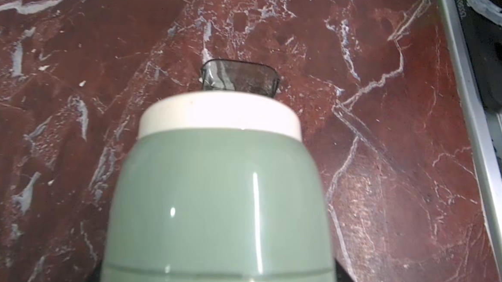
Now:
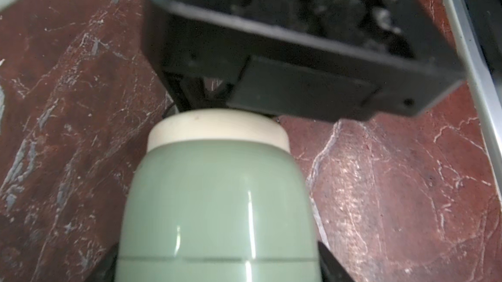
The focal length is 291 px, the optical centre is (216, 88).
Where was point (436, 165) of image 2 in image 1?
[433, 184]
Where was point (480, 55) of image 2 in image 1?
[477, 95]
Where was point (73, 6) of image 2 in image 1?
[137, 38]
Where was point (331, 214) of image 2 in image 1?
[346, 219]
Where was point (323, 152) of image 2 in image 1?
[341, 169]
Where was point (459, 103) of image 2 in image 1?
[455, 135]
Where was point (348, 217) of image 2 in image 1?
[360, 222]
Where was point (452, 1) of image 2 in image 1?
[456, 46]
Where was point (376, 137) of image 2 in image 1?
[385, 159]
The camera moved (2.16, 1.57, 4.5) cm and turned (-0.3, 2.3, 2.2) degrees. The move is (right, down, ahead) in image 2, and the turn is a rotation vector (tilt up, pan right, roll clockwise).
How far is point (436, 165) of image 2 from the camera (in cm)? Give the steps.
Match in image 1: (433, 184)
Lens distortion: small, but non-square pixels can throw off triangulation
Depth by eye ~ 15.7 cm
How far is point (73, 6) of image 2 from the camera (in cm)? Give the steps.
Match in image 1: (137, 38)
Lens distortion: small, but non-square pixels can throw off triangulation
Depth by eye ~ 21.2 cm
